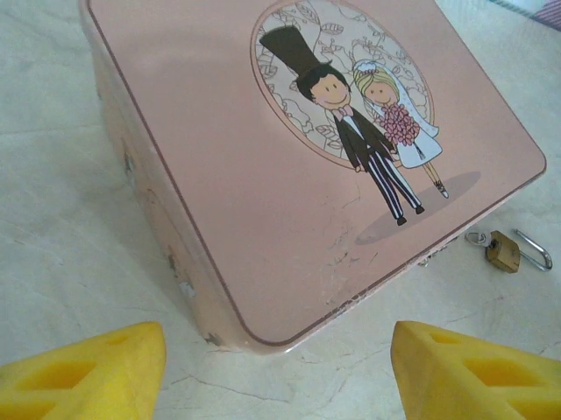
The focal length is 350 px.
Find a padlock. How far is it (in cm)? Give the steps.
Position in the image: (503, 251)
Endpoints: (489, 245), (520, 260)
Size in pixels = √((520 - 489)² + (260 - 245)²) = 34 px
Actual size ≈ 3.0 cm
Depth = focal length · actual size / size in pixels = 350 · 3.0 / 34 = 30.9 cm
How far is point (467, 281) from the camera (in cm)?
28.4
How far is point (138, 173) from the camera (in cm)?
17.7
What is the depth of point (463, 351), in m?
0.072
